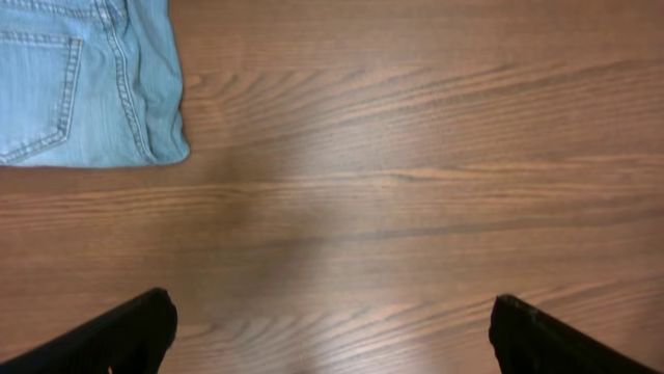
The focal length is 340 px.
How far forward of the tool tip is the denim, along the tool axis?
0.279 m
What left/right and up/down correction puts the denim dead ahead of the jaws?
Left 0.243 m and up 0.027 m
